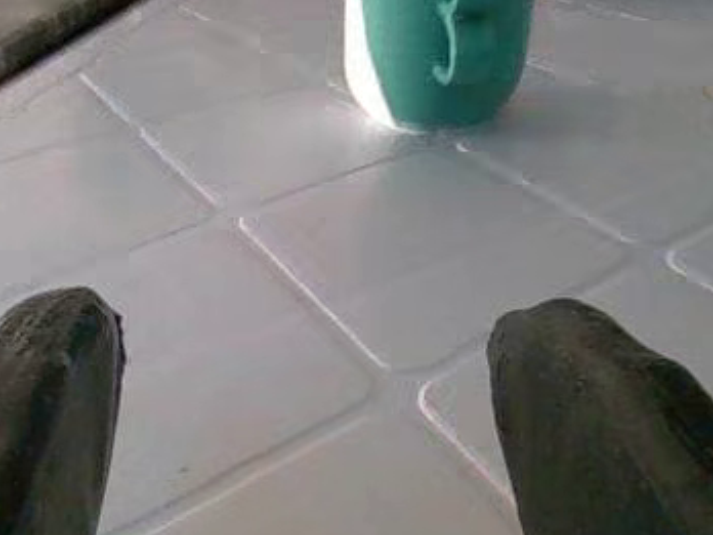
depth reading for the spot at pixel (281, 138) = 366 mm
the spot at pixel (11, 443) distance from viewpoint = 65 mm
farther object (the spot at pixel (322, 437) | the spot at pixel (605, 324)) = the spot at pixel (322, 437)
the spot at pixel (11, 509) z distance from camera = 60 mm
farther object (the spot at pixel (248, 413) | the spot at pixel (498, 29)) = the spot at pixel (498, 29)
